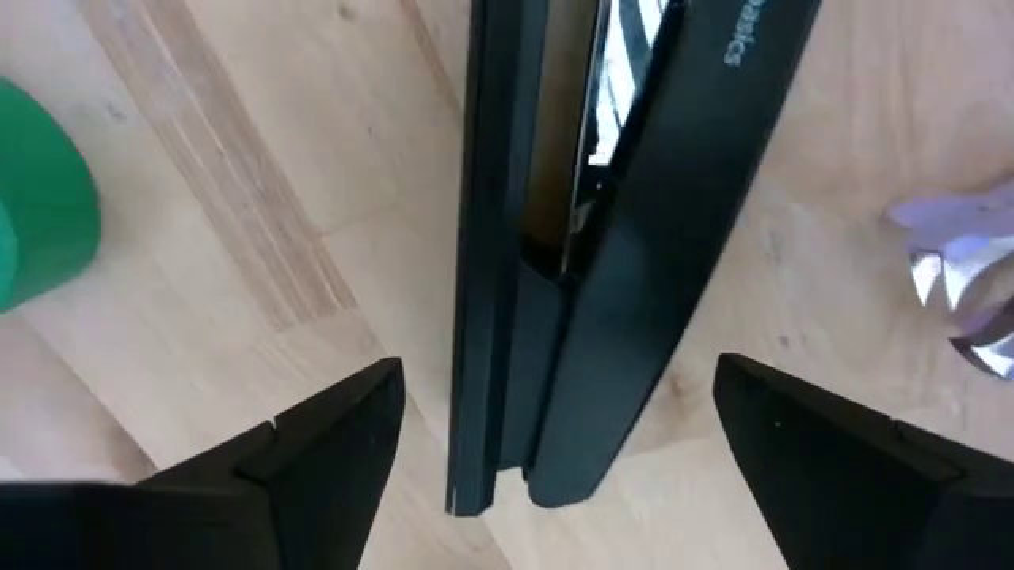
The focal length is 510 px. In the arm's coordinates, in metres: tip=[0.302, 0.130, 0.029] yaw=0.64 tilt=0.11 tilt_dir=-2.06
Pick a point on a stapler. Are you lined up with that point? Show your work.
Stapler: at (636, 238)
Where the gripper would land: (558, 375)
Gap right in the image ≈ 0.013 m
Gap up in the image ≈ 0.030 m
Image right, in the arm's axes = (cos(yaw), sin(yaw)) = (cos(0.64), sin(0.64)) = (0.802, 0.597)
Image up, in the arm's axes = (-sin(yaw), cos(yaw)) = (-0.597, 0.802)
Move = gap right × image right + gap up × image up = 0.013 × (0.802, 0.597) + 0.030 × (-0.597, 0.802) = (-0.007, 0.032) m
Goal = tip + move = (0.302, 0.130) + (-0.007, 0.032) = (0.295, 0.162) m
Distance to move = √((-0.007)² + 0.032²) = 0.033 m
Lined up (within 0.02 m)? 0.033 ≥ 0.02, so no
